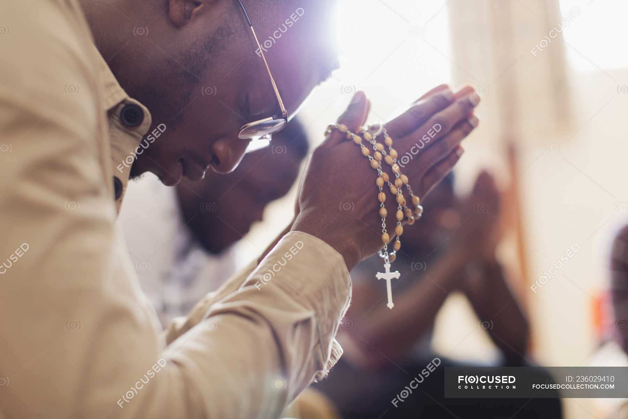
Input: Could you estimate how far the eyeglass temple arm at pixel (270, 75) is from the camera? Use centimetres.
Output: 42.5 centimetres
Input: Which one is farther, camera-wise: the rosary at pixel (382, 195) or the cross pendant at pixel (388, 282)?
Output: the cross pendant
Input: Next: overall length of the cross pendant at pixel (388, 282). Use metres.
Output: 0.041 metres
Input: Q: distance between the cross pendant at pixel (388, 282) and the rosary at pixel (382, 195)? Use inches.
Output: 4.3 inches
